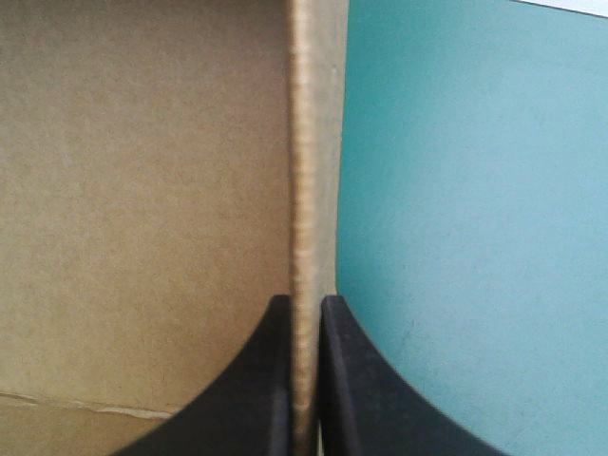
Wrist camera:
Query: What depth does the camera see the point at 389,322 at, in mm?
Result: It's about 325 mm away.
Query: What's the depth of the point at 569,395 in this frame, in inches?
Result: It's 11.4 in away.
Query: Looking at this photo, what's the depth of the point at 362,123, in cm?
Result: That's 39.2 cm.
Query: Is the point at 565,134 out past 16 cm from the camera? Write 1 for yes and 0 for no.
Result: 1
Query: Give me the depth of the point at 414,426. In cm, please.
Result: Maybe 6.7 cm.
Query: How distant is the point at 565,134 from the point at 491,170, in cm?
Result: Roughly 6.1 cm.
